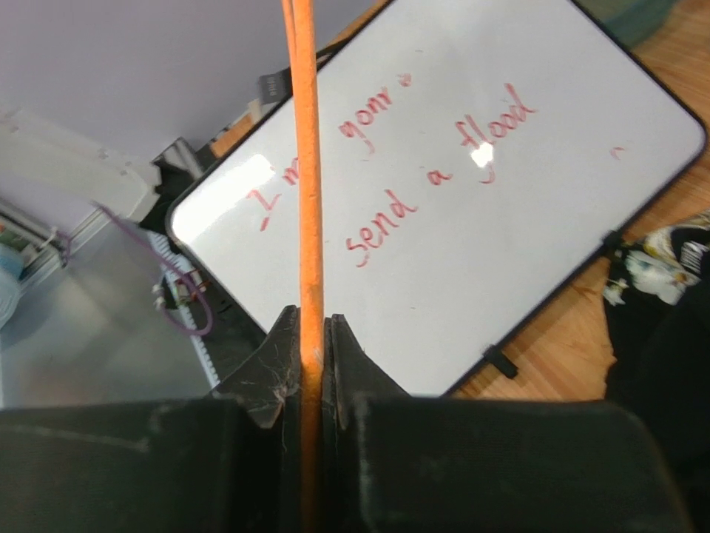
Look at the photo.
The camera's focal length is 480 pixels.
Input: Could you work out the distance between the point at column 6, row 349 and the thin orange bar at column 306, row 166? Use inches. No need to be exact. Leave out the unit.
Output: 36
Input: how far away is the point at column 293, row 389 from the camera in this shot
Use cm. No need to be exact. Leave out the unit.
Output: 8
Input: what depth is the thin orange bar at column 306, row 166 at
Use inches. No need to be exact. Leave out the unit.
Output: 5
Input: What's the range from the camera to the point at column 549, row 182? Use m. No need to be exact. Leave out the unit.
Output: 0.44
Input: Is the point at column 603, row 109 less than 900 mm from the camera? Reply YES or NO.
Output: YES
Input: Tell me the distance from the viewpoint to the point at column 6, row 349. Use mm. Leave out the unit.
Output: 782
